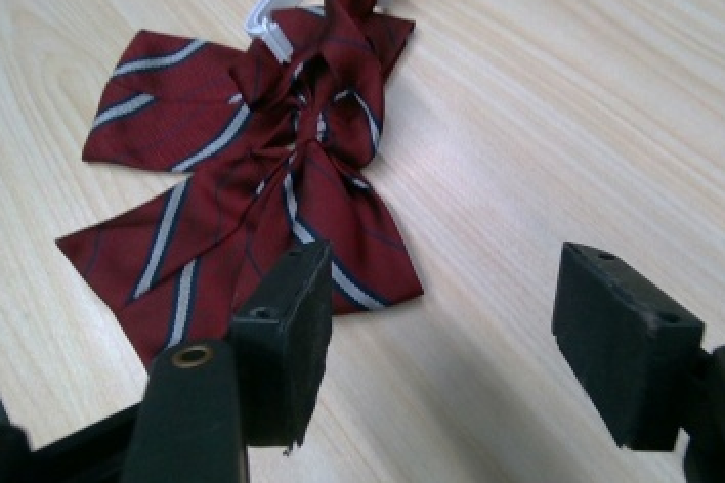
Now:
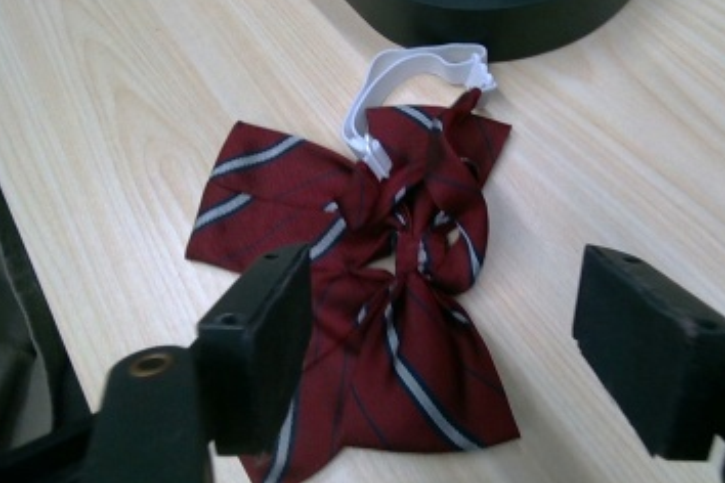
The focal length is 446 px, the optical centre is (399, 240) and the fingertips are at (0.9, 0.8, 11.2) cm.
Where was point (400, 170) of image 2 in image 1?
[301, 54]
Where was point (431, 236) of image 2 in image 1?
[331, 110]
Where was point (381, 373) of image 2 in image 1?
[280, 238]
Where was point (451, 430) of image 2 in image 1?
[352, 288]
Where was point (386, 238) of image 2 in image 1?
[288, 119]
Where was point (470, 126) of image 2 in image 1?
[374, 23]
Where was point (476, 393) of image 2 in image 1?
[377, 253]
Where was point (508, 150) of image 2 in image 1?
[412, 44]
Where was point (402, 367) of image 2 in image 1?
[301, 229]
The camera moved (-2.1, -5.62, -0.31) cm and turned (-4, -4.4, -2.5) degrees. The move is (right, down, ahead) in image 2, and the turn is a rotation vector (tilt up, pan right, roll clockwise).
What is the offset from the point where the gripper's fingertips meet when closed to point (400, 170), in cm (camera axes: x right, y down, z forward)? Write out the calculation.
In image 1: (301, 54)
Lens distortion: small
Without the rotation = (301, 54) rotated by (4, 4.4, 2.5) degrees = (343, 16)
Parallax in y = 16 - 170 = -154 px
Pixels from centre = 16 - 240 = -224 px
Depth = (focal length · move down - pixels from centre · move ahead) / parallax = (446 · (-5.62) - (-224) · (-0.31)) / (-154) = (-2506.52 - 69.44) / (-154) = -2575.96 / (-154) = 16.7 cm
Right of the camera = (x - centre x) · depth / focal length = (400 - 399) · 16.7 / 446 = 0.0 cm
Down from the camera = (y - centre y) · depth / focal length = (170 - 240) · 16.7 / 446 = -2.6 cm
Offset = (right, down, depth) - fingertips = (0.0, -2.6, 16.7) - (0.9, 0.8, 11.2) = (-0.9, -3.4, 5.5) cm
Between the fingers? no
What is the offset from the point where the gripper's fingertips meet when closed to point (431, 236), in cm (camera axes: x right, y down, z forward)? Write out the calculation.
In image 1: (331, 110)
Lens distortion: small
Without the rotation = (331, 110) rotated by (4, 4.4, 2.5) degrees = (371, 75)
Parallax in y = 75 - 236 = -161 px
Pixels from centre = 75 - 240 = -165 px
Depth = (focal length · move down - pixels from centre · move ahead) / parallax = (446 · (-5.62) - (-165) · (-0.31)) / (-161) = (-2506.52 - 51.15) / (-161) = -2557.67 / (-161) = 15.9 cm
Right of the camera = (x - centre x) · depth / focal length = (431 - 399) · 15.9 / 446 = 1.1 cm
Down from the camera = (y - centre y) · depth / focal length = (236 - 240) · 15.9 / 446 = -0.1 cm
Offset = (right, down, depth) - fingertips = (1.1, -0.1, 15.9) - (0.9, 0.8, 11.2) = (0.2, -0.9, 4.7) cm
Between the fingers? no
